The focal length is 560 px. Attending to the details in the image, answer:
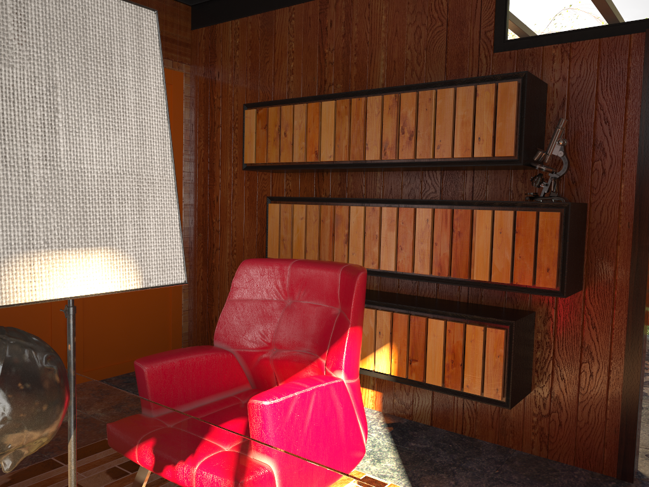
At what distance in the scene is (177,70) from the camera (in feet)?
13.0

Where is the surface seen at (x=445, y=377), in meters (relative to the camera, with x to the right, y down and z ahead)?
(0.56, 0.62, 2.60)

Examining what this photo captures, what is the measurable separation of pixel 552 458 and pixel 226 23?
128 inches

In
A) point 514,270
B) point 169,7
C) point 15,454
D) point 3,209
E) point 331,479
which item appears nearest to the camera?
point 3,209

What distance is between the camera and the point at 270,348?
212 cm

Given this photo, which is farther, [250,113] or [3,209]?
[250,113]

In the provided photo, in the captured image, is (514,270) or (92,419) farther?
(514,270)

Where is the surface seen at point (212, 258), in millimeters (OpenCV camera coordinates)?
(-797, 106, 3982)

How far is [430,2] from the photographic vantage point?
290 centimetres

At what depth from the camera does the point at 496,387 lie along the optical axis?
8.06 feet

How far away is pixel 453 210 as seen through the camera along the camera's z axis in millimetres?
2570

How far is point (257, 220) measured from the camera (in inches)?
146

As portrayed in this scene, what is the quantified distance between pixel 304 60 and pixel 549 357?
2.17 meters

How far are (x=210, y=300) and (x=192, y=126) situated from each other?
4.13 feet

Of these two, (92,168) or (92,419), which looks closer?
(92,168)

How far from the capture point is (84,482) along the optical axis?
1.08 m

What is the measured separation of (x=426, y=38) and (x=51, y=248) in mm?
2785

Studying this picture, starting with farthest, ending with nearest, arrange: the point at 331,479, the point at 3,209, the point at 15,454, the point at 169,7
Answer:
the point at 169,7 > the point at 331,479 > the point at 15,454 > the point at 3,209

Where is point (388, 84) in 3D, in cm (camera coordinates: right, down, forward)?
(35, -87, 307)

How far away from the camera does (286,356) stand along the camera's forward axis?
2109 millimetres

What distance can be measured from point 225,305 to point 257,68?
6.72 ft

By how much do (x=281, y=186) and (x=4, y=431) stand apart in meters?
3.07

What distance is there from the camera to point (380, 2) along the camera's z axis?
3078 millimetres
